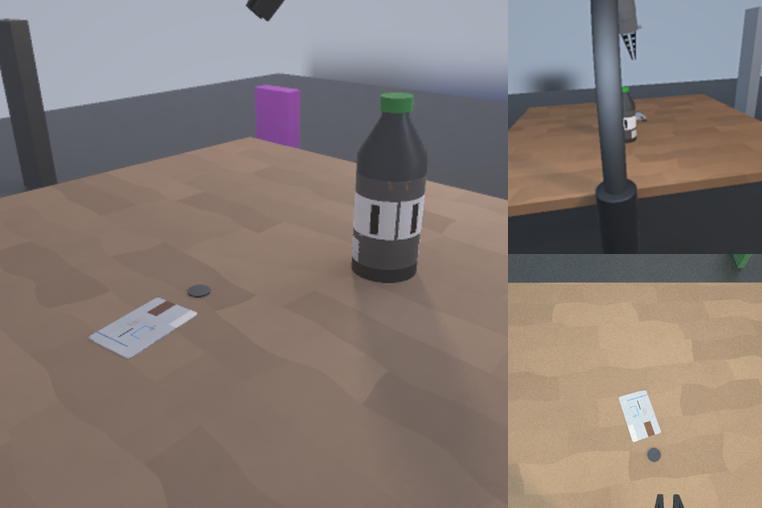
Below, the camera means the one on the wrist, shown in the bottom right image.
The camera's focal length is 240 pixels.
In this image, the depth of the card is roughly 0.432 metres.
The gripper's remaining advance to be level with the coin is 0.239 metres.
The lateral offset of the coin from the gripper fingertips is 0.008 metres to the left.
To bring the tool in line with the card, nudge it left.
